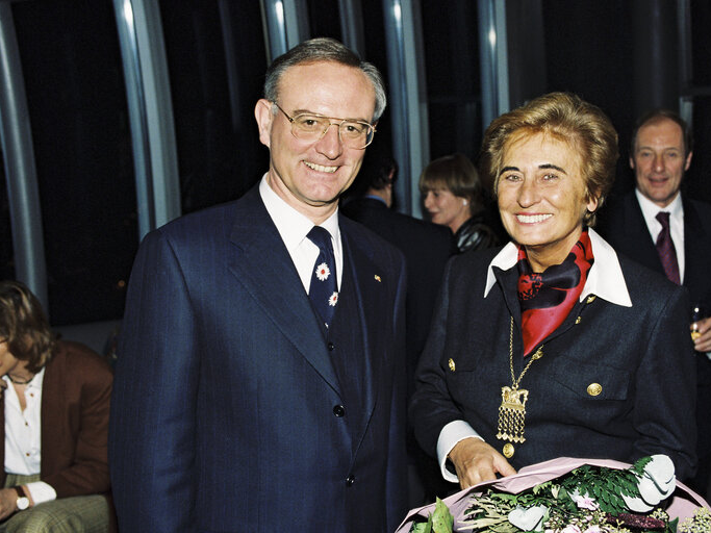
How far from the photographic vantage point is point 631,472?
1.31 meters

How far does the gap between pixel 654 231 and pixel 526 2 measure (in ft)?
18.8

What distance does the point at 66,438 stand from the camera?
10.2ft

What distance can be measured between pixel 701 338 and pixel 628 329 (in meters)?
1.29

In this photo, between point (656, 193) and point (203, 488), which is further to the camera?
point (656, 193)

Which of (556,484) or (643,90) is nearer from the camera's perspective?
(556,484)

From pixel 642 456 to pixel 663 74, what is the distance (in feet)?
20.6

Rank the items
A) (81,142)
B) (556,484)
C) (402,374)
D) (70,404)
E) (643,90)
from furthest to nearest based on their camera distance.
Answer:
(643,90) > (81,142) > (70,404) > (402,374) > (556,484)

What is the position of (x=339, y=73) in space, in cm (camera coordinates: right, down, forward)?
(-3, -43, 172)

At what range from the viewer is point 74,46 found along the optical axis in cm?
579

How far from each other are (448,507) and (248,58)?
5.79 metres

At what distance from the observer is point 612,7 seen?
24.5 ft

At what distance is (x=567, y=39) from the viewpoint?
26.4ft

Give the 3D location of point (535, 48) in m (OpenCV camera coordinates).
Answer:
(1.98, -2.39, 8.38)

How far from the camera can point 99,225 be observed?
6.20 m

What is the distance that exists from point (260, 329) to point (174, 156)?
468 centimetres

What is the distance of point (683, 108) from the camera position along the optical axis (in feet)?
23.7

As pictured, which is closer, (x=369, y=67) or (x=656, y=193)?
(x=369, y=67)

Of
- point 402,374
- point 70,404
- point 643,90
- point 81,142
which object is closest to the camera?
point 402,374

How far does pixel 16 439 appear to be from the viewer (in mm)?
3245

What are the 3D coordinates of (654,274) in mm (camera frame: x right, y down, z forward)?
(703, 18, 1791)

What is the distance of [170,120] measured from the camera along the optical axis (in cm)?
594

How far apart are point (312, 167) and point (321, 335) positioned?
0.38 meters
